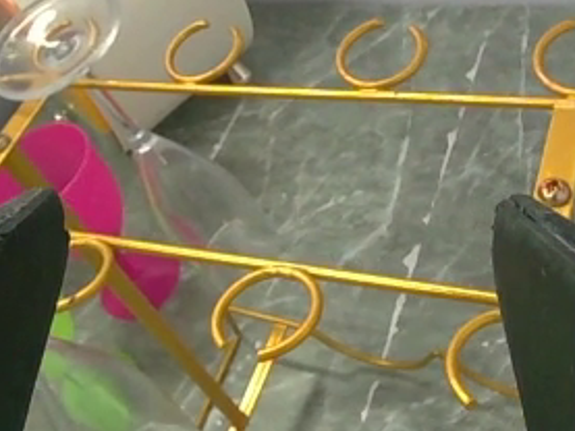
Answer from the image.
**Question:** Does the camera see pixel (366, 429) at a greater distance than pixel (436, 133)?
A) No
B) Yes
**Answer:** A)

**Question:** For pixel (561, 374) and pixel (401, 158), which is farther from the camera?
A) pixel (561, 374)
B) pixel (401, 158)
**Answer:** B)

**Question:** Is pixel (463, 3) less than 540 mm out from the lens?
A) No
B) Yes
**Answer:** A)

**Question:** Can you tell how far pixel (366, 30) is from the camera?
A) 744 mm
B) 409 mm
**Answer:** A)

